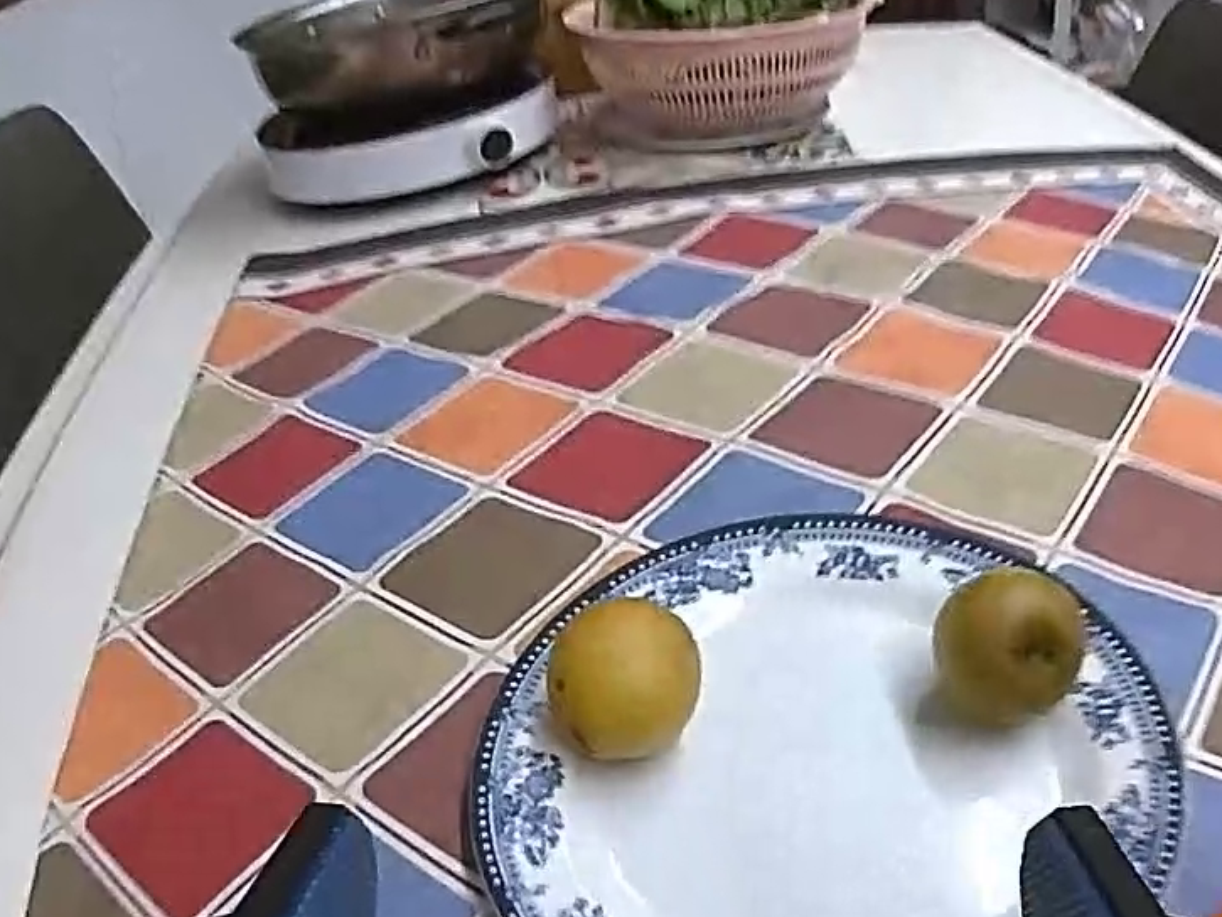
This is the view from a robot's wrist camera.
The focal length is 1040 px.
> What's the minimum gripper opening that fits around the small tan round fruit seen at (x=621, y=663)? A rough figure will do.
That'd be about 2 in.
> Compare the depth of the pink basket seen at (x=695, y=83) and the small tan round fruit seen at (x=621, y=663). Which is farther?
The pink basket sits farther back.
